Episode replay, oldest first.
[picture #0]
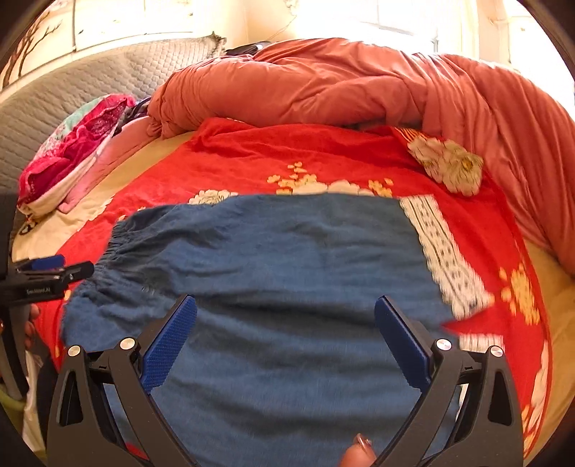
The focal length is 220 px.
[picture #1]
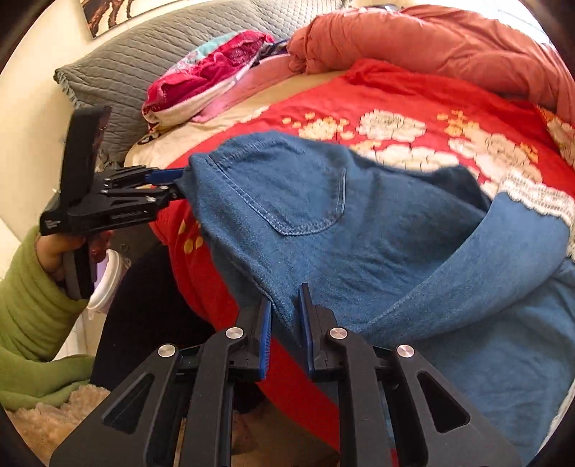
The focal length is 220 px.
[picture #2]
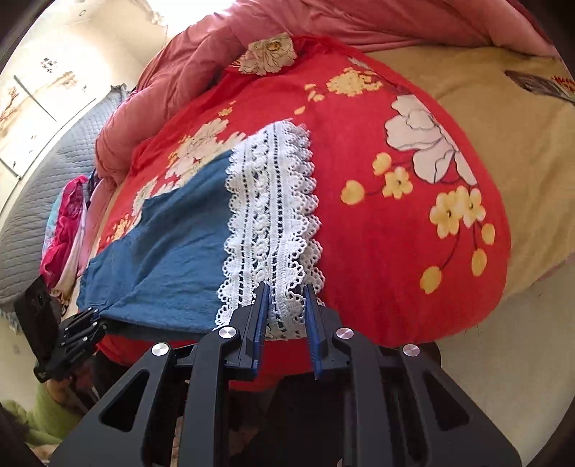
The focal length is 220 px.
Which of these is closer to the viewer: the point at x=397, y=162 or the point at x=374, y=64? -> the point at x=397, y=162
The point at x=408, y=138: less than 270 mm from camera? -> yep
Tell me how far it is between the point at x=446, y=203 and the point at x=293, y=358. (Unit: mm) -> approximately 151 mm
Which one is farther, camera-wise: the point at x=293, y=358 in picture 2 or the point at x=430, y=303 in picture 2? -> the point at x=293, y=358 in picture 2
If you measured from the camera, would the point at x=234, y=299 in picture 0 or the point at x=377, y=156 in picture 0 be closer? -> the point at x=234, y=299 in picture 0
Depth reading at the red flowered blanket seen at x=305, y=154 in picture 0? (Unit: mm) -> approximately 433 mm
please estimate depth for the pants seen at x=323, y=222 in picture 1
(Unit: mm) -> approximately 164 mm
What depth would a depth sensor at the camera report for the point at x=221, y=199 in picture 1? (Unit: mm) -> approximately 144 mm
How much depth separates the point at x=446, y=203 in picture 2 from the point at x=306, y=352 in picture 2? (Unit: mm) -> approximately 26 mm
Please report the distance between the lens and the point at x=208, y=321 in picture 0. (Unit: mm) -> approximately 181 mm
